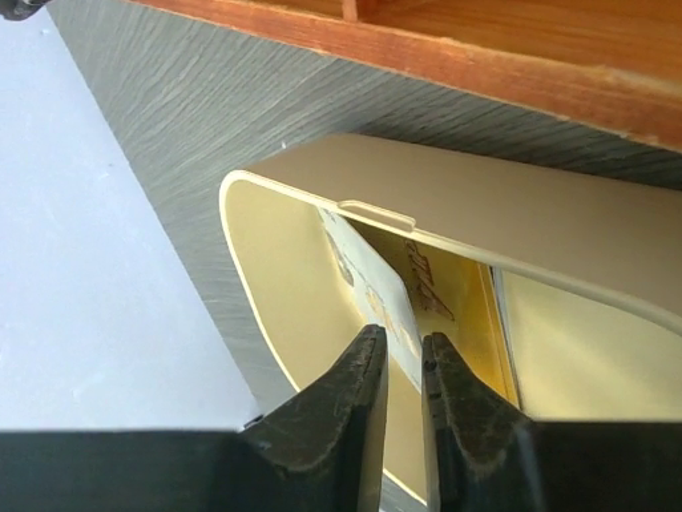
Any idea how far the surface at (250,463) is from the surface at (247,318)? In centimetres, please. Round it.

37 centimetres

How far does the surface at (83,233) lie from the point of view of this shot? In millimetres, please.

529 millimetres

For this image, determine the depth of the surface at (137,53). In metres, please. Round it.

0.33 metres

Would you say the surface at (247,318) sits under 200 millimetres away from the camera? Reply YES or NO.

NO

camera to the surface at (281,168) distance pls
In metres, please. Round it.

0.16 metres

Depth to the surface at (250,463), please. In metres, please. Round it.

0.04 metres

